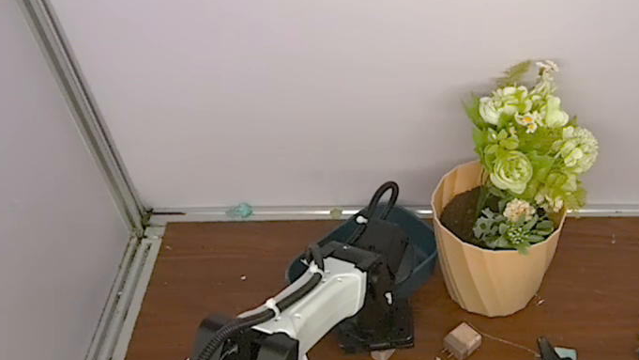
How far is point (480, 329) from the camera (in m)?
1.070
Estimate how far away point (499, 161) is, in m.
0.867
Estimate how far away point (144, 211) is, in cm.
127.2
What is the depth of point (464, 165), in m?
1.039
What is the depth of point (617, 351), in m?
1.039
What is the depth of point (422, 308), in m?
1.104
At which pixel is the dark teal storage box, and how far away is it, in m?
(416, 230), 1.138 m
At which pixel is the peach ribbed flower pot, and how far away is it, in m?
(488, 280), 0.991 m
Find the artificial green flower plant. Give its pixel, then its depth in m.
(536, 158), 0.919 m
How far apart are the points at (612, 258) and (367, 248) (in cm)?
52.3
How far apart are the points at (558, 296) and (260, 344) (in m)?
0.621
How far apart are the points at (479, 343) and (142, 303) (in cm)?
56.3
